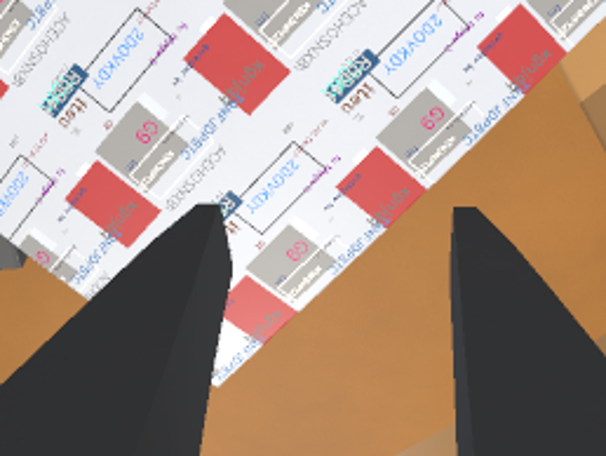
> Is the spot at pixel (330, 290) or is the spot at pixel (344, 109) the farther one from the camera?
the spot at pixel (330, 290)
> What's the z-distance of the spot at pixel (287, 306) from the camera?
0.232 m
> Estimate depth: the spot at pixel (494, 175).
0.270 m
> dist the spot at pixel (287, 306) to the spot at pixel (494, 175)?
0.094 m
